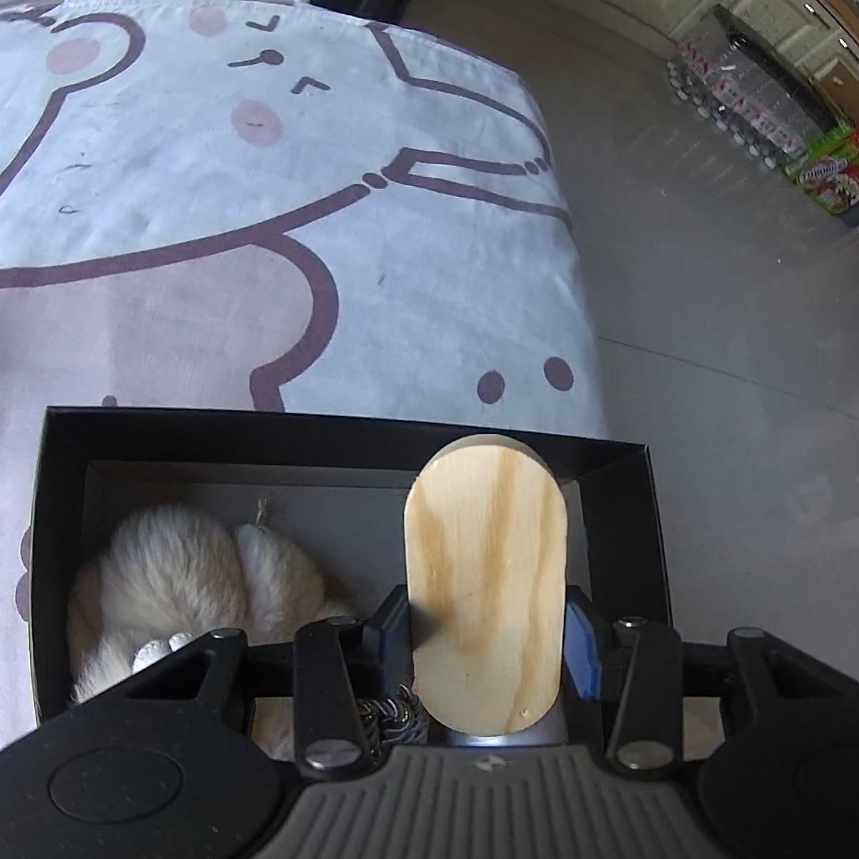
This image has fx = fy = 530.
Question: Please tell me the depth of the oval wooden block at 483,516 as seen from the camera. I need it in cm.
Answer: 13.1 centimetres

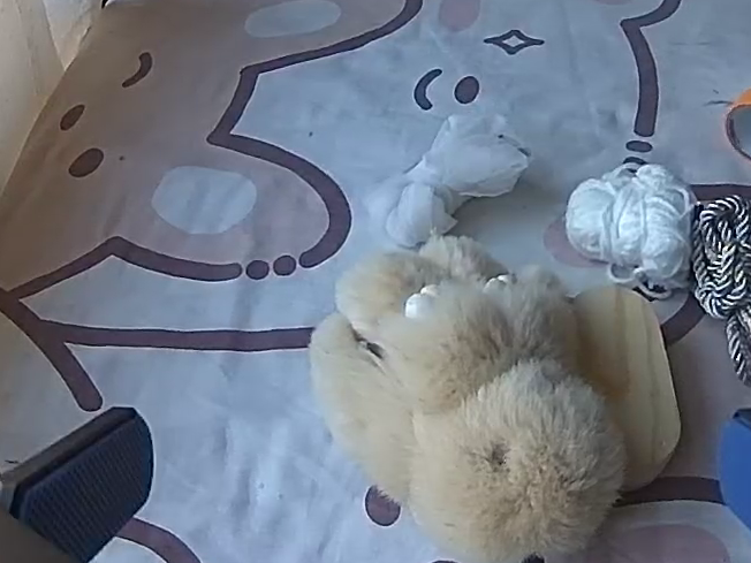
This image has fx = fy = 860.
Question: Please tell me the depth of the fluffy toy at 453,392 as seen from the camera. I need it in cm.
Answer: 30.7 centimetres

